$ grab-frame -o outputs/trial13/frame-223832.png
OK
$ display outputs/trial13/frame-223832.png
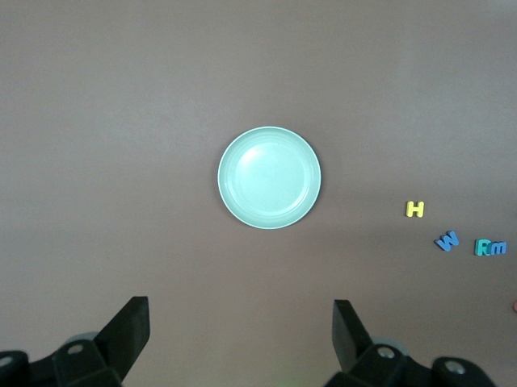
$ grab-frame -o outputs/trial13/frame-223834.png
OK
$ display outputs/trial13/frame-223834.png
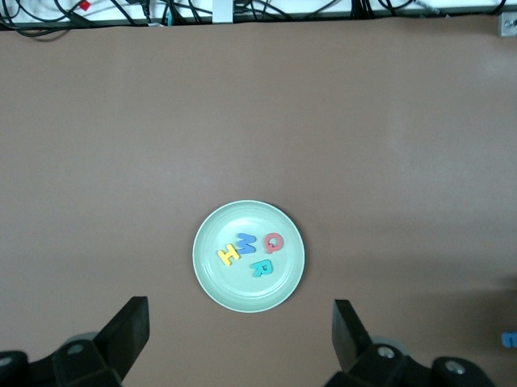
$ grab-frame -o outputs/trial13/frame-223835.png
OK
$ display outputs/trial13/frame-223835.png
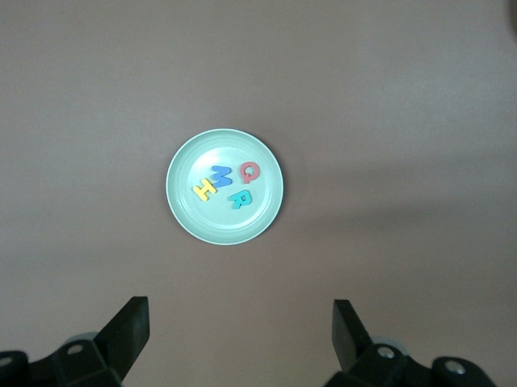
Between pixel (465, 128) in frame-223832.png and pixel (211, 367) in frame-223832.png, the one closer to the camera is pixel (465, 128) in frame-223832.png.
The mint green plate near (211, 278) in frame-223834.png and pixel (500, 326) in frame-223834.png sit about 0.512m from each other.
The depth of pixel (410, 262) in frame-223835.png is 0.578m.
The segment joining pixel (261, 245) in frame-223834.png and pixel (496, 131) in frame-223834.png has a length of 0.458m.
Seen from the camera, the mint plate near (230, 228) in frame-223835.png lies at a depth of 0.559m.
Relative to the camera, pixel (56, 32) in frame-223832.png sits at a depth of 0.610m.
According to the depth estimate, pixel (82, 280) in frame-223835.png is 0.584m from the camera.
